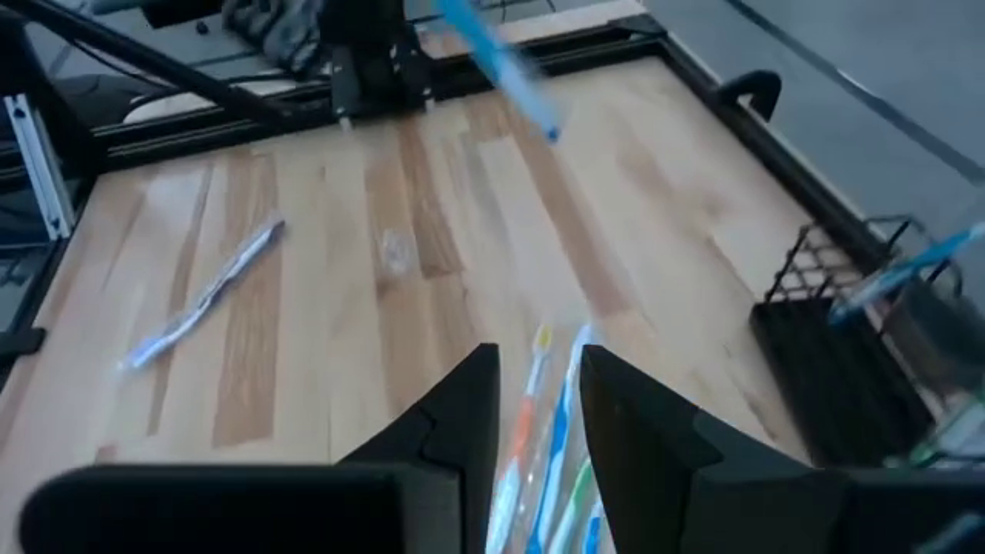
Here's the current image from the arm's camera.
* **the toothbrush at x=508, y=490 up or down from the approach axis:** down
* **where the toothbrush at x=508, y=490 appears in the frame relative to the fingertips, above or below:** below
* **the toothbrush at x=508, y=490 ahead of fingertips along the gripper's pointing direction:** 0.16 m
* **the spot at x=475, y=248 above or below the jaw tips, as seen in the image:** above
